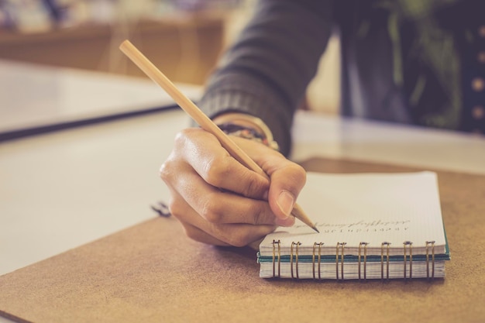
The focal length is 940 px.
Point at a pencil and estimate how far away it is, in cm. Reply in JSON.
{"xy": [200, 118], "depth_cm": 54.6}
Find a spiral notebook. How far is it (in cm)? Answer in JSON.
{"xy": [362, 230], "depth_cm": 53.8}
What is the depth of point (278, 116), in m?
0.770
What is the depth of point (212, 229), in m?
0.556
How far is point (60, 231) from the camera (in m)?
0.640
